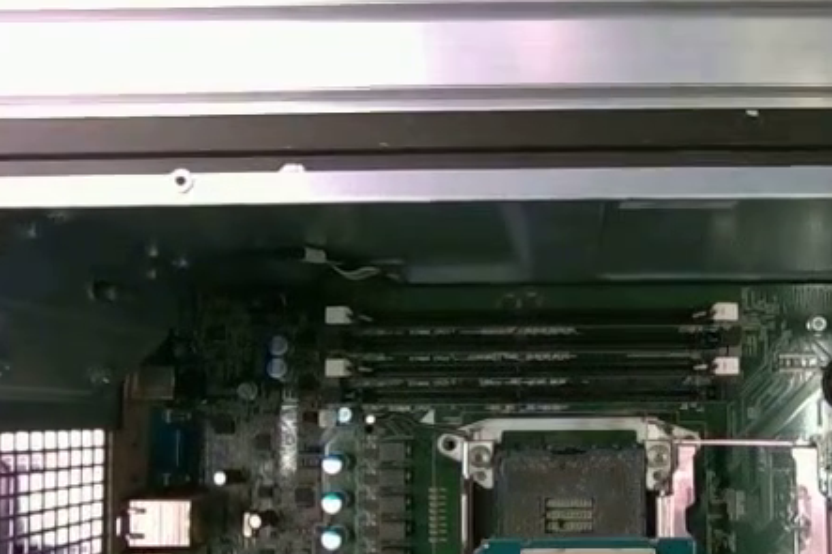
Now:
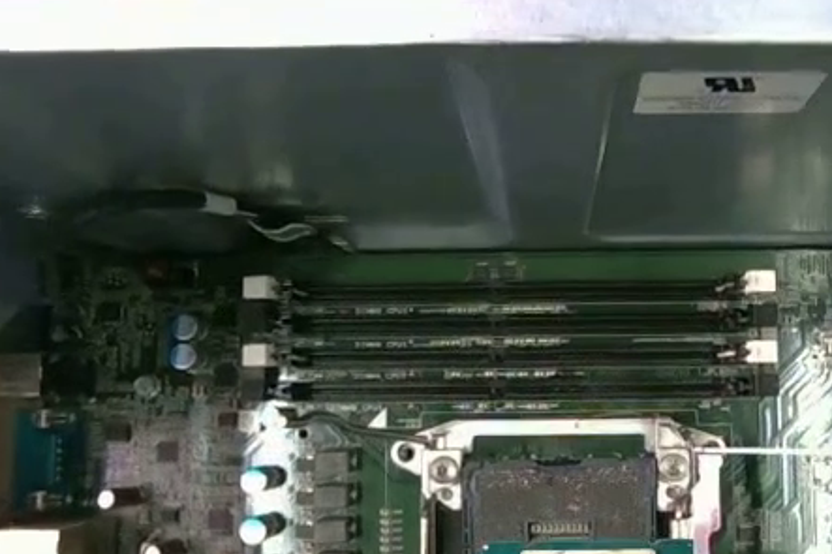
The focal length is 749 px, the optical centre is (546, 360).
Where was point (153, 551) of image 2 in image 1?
[255, 518]
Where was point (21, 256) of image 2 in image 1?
[169, 295]
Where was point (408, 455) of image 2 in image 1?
[451, 445]
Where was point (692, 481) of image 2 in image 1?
[672, 467]
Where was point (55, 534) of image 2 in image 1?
[187, 504]
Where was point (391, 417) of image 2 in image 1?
[438, 416]
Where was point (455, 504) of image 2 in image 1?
[488, 484]
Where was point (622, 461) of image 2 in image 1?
[618, 450]
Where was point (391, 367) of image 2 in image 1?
[437, 376]
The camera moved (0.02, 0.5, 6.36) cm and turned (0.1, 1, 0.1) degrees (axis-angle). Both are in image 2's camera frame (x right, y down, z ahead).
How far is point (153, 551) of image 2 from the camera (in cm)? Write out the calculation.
Match in image 1: (255, 518)
Lens distortion: small
Corrected for the turn = (255, 518) rotated by (-0.1, -1, -0.1) degrees = (240, 521)
Disparity in x = 240 - 153 = 87 px
Pixels from centre = 240 - 546 = -306 px
Depth = (focal length * move right - pixels from centre * move ahead) / disparity = (749 * 0.02 - (-306) * 6.36) / 87 = (14.98 - (-1946.16)) / 87 = 1961.14 / 87 = 22.5 cm
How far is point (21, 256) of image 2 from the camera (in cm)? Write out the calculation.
Match in image 1: (169, 295)
Lens distortion: small
Corrected for the turn = (169, 295) rotated by (-0.1, -1, -0.1) degrees = (152, 296)
Disparity in x = 152 - 21 = 131 px
Pixels from centre = 152 - 546 = -394 px
Depth = (focal length * move right - pixels from centre * move ahead) / disparity = (749 * 0.02 - (-394) * 6.36) / 131 = (14.98 - (-2505.84)) / 131 = 2520.82 / 131 = 19.2 cm
